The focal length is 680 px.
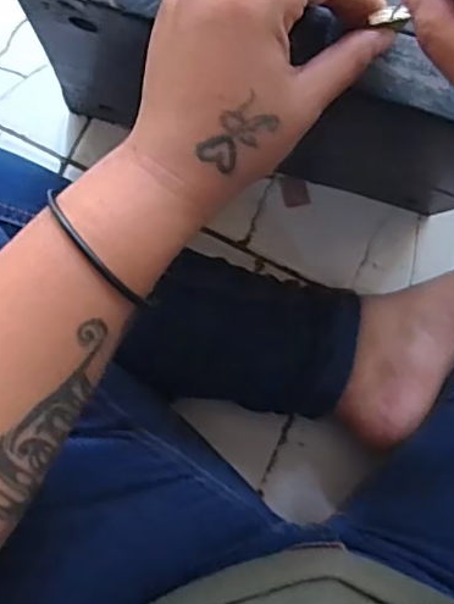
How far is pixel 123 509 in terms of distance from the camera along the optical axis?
1.157 ft

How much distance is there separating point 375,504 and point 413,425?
0.209ft

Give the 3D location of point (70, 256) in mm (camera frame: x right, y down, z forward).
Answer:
(-57, -17, 254)

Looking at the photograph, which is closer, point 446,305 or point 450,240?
point 446,305

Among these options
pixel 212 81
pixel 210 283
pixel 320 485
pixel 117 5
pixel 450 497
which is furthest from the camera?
pixel 320 485

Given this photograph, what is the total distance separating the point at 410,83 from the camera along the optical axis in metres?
0.30

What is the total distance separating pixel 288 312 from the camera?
446mm

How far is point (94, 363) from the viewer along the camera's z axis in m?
0.27

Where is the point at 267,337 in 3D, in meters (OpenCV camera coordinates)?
(0.027, 0.023, 0.453)

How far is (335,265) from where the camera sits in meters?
0.51

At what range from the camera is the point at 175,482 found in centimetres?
37.5

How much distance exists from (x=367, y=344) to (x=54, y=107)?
278mm

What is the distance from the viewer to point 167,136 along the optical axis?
10.21 inches

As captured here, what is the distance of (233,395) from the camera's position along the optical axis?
471 mm

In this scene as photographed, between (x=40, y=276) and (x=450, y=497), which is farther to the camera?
(x=450, y=497)

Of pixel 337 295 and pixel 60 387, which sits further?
pixel 337 295

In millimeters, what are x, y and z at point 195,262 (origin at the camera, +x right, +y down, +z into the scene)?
(-20, -25, 439)

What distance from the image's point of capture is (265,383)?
0.46 m

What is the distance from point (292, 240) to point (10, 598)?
0.29m

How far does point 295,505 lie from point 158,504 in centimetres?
16.9

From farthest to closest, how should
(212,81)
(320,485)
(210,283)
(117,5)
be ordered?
(320,485) > (210,283) > (117,5) > (212,81)

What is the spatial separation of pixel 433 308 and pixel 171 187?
0.859ft

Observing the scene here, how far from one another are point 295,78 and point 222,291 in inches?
8.05
